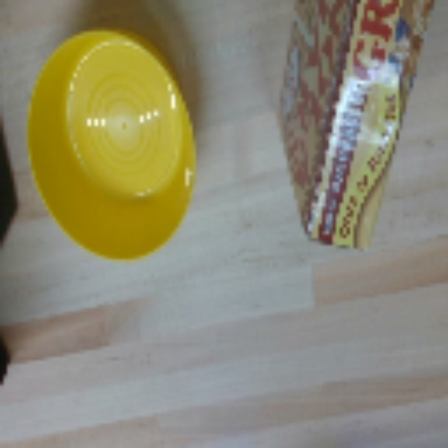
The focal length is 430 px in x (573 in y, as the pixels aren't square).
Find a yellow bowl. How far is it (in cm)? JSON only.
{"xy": [110, 141], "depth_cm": 35.3}
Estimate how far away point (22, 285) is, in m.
0.402
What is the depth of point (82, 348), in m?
0.425
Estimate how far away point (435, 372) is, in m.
0.430
